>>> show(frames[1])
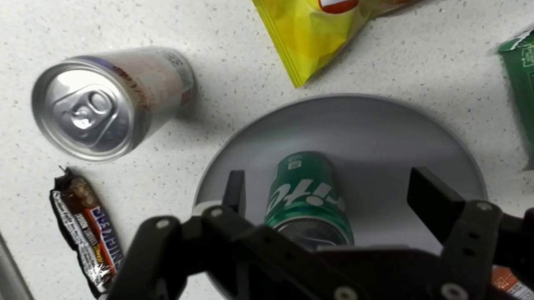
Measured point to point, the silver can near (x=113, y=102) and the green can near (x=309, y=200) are twelve centimetres apart.
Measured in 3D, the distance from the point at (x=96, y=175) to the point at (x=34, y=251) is twelve centimetres.
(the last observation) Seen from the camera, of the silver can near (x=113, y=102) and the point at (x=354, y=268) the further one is the silver can near (x=113, y=102).
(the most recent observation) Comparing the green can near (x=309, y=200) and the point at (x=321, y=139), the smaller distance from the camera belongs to the green can near (x=309, y=200).
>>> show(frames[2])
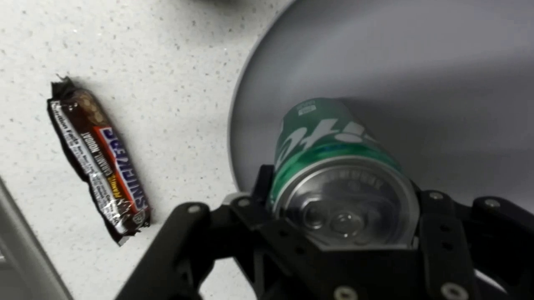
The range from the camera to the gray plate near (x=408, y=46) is twenty centimetres.
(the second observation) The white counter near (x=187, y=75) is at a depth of twenty-two centimetres.
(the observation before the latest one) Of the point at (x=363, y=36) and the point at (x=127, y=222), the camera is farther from the point at (x=127, y=222).
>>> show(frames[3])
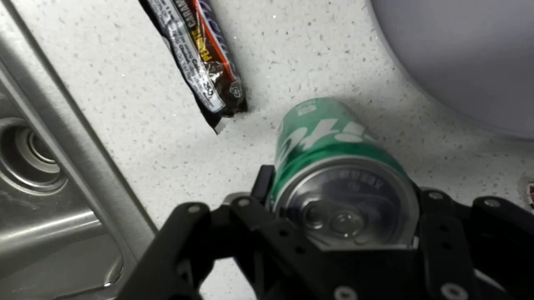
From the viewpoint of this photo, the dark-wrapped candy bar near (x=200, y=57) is eighteen centimetres away.
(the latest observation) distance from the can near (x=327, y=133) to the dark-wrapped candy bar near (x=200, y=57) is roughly nine centimetres
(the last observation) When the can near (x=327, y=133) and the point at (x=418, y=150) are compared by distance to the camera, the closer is the can near (x=327, y=133).
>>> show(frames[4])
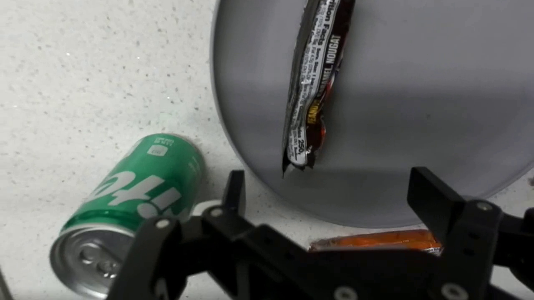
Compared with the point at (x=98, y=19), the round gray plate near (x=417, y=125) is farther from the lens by four centimetres.
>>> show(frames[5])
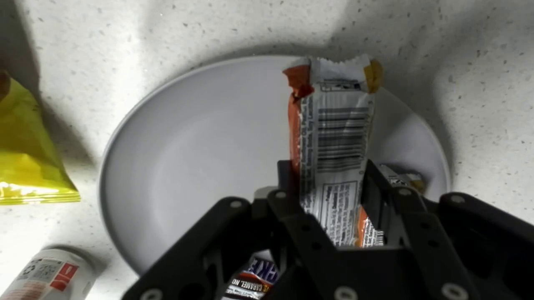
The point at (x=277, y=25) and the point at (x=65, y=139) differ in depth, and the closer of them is the point at (x=277, y=25).
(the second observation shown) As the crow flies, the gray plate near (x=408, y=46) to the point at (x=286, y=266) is eighteen centimetres.
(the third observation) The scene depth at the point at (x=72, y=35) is twenty centimetres.
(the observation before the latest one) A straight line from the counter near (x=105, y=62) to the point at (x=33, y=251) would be twenty centimetres long.
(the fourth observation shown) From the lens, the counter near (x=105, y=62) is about twenty centimetres away.
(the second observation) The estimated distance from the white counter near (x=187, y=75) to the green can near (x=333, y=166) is fourteen centimetres.
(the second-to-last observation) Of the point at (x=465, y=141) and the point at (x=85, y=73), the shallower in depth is the point at (x=85, y=73).
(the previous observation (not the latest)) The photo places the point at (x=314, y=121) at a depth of twenty centimetres.
